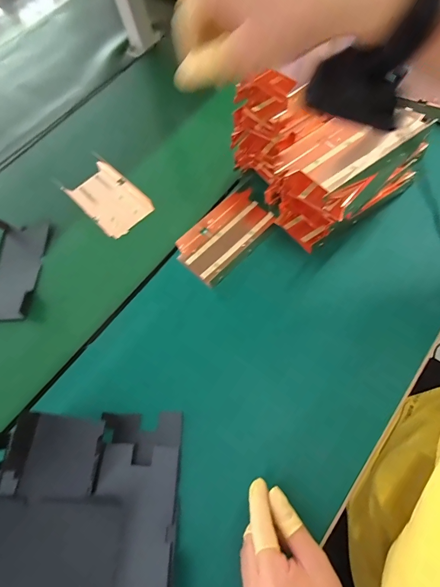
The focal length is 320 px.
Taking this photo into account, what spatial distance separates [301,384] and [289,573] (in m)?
0.211

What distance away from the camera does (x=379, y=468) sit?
0.388 m

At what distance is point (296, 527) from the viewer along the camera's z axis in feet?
0.864

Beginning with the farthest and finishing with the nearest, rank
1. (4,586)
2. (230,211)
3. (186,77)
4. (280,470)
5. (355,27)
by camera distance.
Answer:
(230,211)
(280,470)
(4,586)
(186,77)
(355,27)

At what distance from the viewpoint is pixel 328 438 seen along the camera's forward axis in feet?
1.267

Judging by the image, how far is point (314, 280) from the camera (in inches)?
17.32

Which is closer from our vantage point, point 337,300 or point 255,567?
point 255,567

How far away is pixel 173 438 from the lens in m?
0.360

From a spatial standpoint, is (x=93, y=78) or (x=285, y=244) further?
(x=93, y=78)

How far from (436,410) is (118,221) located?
527 mm

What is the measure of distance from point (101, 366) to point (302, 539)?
1.095 feet

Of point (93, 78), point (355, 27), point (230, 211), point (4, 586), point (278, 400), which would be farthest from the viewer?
point (93, 78)

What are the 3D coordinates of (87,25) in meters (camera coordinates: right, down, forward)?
(-0.291, -0.589, 0.692)

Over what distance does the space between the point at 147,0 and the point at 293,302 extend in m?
0.803

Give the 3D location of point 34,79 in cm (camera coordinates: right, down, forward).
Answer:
(-39.8, -45.8, 67.6)

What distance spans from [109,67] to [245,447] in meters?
0.763

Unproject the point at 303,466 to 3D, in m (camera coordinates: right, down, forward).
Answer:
(0.098, 0.203, 0.369)

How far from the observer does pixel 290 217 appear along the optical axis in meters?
0.465

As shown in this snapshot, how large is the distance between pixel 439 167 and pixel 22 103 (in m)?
0.786

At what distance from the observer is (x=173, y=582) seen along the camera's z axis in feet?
0.962

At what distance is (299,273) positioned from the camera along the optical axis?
44.3 centimetres

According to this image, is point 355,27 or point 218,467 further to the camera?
point 218,467

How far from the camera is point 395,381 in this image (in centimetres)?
39.4
